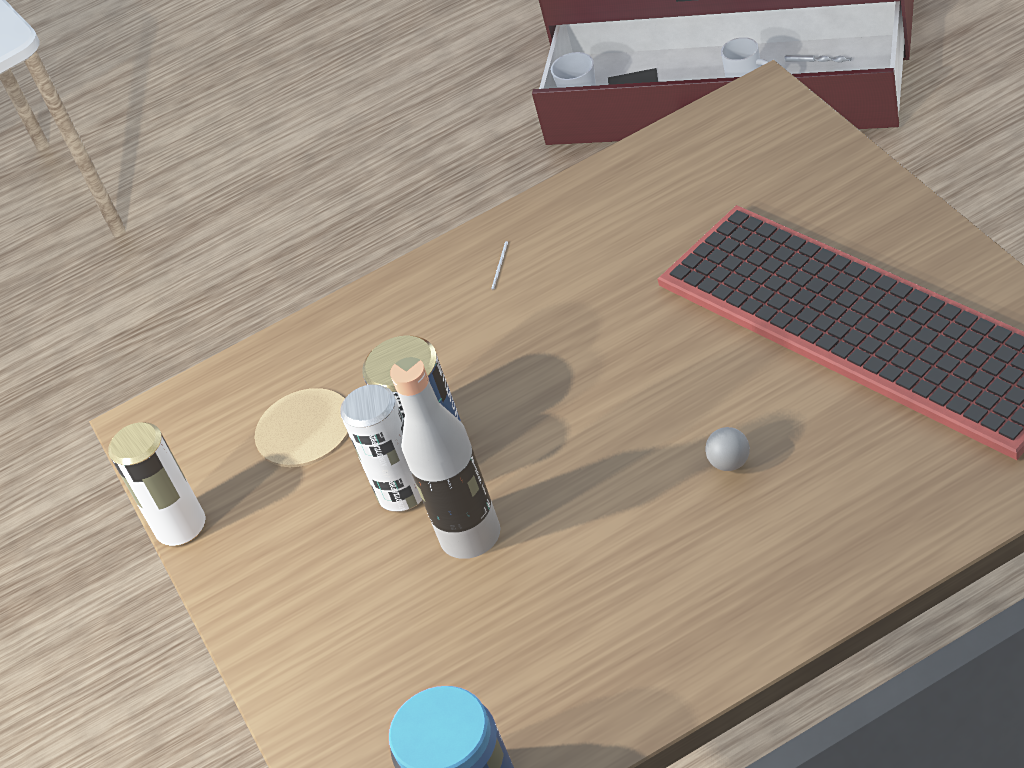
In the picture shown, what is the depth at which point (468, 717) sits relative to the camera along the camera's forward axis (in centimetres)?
152.0

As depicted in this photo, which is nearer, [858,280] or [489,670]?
[489,670]

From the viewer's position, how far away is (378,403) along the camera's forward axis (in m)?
1.75

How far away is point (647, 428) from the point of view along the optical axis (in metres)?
1.84

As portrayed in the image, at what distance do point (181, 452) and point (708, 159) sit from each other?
659 millimetres

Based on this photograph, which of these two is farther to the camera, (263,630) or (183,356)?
(183,356)

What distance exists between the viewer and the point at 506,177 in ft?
11.36

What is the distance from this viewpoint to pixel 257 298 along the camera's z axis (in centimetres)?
338.8

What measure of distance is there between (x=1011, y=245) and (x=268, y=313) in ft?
4.21

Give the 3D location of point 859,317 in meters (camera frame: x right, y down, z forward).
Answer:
(0.341, -0.065, 1.850)

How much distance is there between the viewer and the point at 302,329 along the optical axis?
2.04 meters

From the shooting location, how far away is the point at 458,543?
1.76m

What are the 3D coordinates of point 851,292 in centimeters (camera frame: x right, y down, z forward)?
(33.9, -9.1, 187.9)

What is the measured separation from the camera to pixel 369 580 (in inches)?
70.24

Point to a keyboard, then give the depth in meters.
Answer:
(861, 324), 1.843 meters

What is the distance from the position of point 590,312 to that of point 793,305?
0.708 feet

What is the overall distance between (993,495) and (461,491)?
0.48 metres

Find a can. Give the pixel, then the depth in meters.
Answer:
[157,483], 1.800 meters
